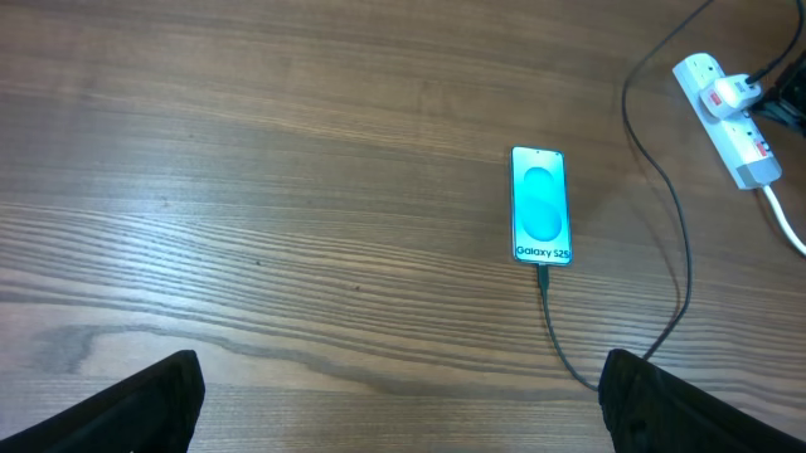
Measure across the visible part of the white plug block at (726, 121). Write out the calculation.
Real span ≈ 5.6 cm
Edges: (708, 132), (745, 110)
Span in pixels = √((745 − 708)² + (132 − 110)²) = 43 px
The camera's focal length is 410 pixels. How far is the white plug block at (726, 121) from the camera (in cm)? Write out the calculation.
Depth = focal length × real span ÷ span in pixels = 410 × 5.6 ÷ 43 = 53.4 cm
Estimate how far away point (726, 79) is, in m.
0.533
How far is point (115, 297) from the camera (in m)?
0.381
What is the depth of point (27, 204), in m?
0.392
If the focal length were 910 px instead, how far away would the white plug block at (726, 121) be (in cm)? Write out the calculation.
Depth = focal length × real span ÷ span in pixels = 910 × 5.6 ÷ 43 = 118.5 cm
